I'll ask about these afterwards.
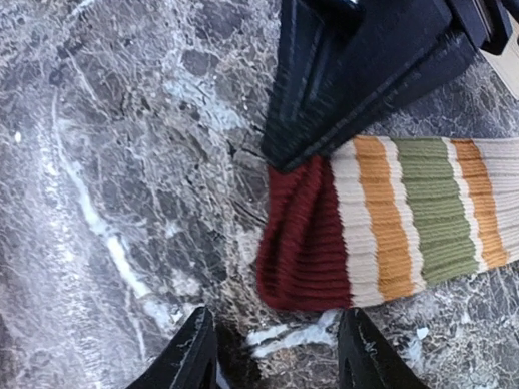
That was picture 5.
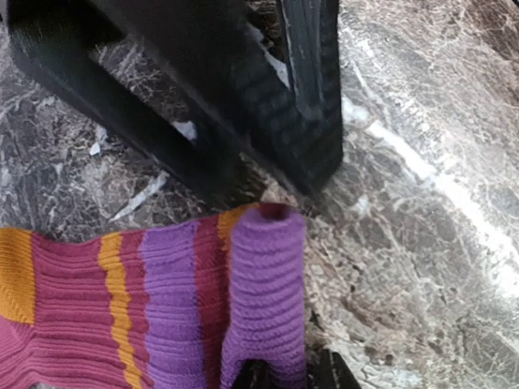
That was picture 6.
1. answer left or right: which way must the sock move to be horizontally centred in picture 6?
Right.
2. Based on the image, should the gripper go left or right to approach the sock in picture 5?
Right.
